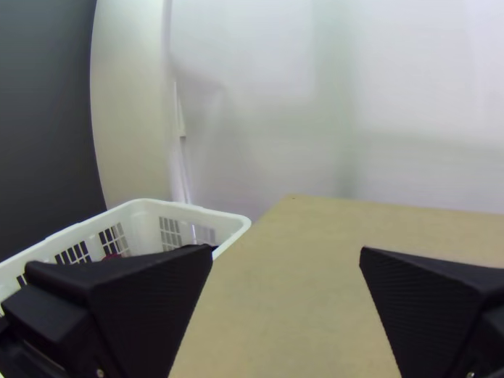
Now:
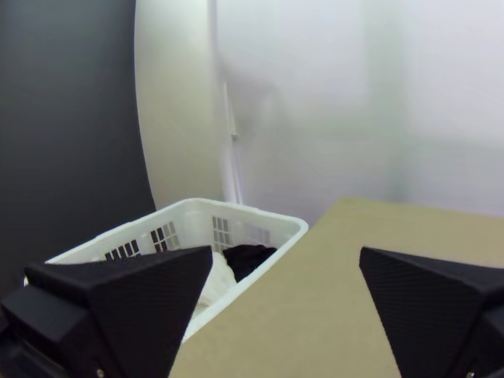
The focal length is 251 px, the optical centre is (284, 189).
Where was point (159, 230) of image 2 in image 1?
[107, 231]
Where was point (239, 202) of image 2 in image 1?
[187, 201]
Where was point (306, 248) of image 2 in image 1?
[248, 243]
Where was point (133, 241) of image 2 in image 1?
[81, 242]
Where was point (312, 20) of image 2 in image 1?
[262, 19]
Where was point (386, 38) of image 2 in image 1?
[335, 37]
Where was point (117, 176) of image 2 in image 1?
[70, 179]
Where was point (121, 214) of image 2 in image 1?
[74, 218]
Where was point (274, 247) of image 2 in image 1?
[217, 246]
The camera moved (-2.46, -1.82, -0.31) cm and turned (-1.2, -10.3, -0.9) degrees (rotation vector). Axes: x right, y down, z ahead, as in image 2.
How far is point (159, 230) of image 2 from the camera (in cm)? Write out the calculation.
Match in image 1: (107, 231)
Lens distortion: too large to triangulate
Depth ≈ 61.5 cm
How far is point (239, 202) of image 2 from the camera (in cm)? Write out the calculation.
Match in image 1: (187, 201)
Lens distortion: too large to triangulate
Depth ≈ 86.9 cm
